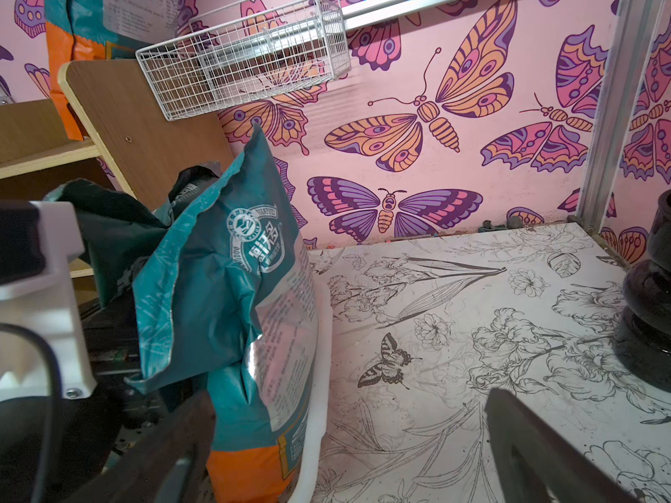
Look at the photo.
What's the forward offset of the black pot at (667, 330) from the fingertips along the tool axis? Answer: 0.146 meters along the approach axis.
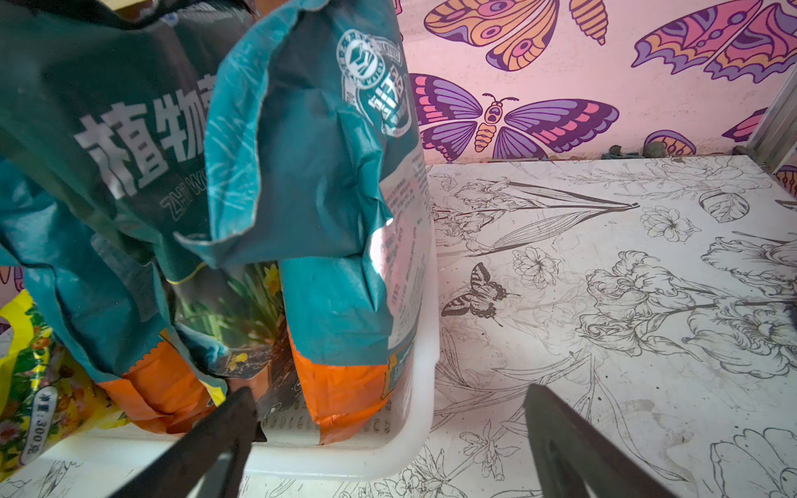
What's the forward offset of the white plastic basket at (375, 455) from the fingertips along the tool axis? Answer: 0.028 meters along the approach axis.
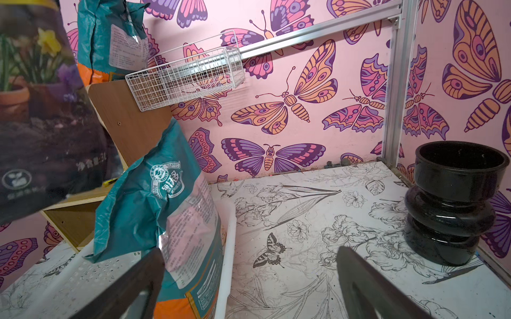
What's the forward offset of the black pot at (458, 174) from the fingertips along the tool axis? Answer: 0.149 meters along the approach axis.
